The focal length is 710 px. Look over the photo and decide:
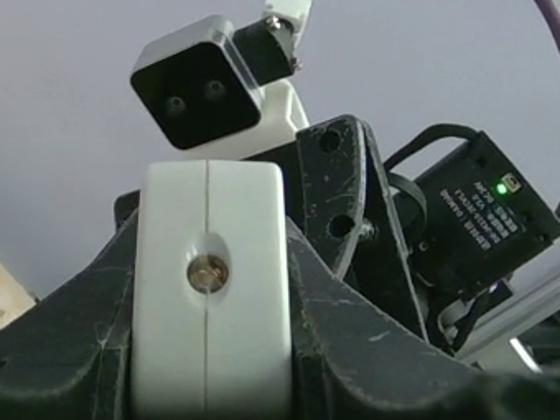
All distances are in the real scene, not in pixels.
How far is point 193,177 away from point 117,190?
0.777 meters

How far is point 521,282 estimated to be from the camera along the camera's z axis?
90.2 centimetres

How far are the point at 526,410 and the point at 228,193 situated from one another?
0.064 m

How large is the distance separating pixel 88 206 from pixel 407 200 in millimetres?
621

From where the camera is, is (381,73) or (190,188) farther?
(381,73)

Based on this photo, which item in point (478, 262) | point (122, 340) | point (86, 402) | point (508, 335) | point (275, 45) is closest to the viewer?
point (86, 402)

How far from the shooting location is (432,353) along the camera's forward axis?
8.2 centimetres

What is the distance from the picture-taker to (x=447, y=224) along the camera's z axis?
0.992 ft

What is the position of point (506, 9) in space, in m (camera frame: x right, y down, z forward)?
(0.248, -0.222, 0.791)

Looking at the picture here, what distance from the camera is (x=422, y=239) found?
1.000ft

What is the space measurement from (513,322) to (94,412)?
2.867 feet

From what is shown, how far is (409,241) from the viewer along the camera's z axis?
30.3 centimetres

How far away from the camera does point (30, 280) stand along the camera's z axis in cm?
88.1

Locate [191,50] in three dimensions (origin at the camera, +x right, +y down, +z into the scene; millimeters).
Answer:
(-33, -60, 262)

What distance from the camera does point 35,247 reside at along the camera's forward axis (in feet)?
2.859

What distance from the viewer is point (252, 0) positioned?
779 mm

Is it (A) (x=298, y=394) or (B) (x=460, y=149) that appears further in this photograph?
(B) (x=460, y=149)

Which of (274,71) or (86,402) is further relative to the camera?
(274,71)

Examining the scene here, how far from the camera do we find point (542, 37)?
0.802 m

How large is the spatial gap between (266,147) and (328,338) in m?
0.202

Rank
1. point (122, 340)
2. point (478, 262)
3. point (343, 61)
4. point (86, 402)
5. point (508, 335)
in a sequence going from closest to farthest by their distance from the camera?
1. point (86, 402)
2. point (122, 340)
3. point (478, 262)
4. point (343, 61)
5. point (508, 335)

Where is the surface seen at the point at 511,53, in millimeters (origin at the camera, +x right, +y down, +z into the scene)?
(257, -176, 807)
